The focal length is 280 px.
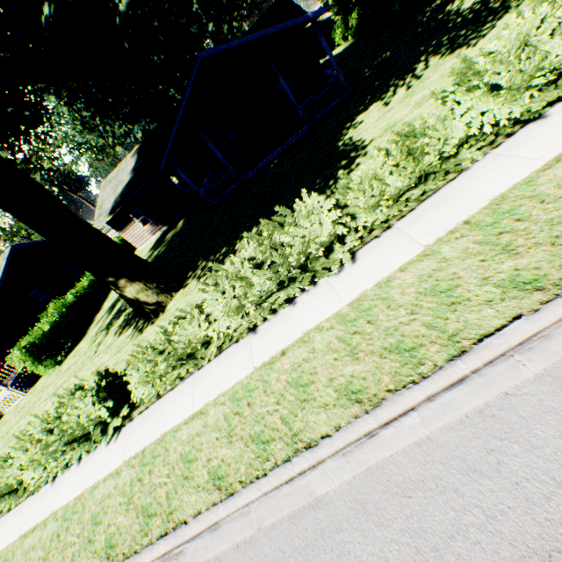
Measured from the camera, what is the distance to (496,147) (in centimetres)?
547

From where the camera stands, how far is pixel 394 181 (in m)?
5.89

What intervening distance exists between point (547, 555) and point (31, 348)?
21.1 metres

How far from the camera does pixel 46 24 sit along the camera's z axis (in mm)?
6621

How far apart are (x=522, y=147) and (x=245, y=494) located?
7.45 m

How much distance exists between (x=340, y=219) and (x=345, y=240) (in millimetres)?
551

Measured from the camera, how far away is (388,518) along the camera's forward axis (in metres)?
3.05

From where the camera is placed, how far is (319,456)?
3838mm

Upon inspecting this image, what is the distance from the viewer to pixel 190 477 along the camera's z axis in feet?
16.3

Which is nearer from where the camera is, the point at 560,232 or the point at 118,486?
the point at 560,232

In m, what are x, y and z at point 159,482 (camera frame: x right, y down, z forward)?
(-2.33, 3.86, 5.38)

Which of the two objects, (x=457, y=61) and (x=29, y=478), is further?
(x=457, y=61)

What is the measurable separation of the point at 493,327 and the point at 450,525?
7.19 ft

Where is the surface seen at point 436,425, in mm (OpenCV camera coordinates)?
(1842, 1707, 3320)

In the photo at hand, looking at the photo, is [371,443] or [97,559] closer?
[371,443]

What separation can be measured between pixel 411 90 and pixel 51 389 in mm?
21295

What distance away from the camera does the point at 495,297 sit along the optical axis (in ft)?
12.2

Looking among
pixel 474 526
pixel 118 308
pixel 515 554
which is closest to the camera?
pixel 515 554

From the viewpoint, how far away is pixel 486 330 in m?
3.52

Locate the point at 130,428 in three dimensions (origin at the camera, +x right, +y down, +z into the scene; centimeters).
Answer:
(-388, 381, 724)

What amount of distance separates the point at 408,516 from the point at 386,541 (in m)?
0.34

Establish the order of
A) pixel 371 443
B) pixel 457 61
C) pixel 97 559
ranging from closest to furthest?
1. pixel 371 443
2. pixel 97 559
3. pixel 457 61

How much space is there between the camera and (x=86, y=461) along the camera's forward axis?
7578mm
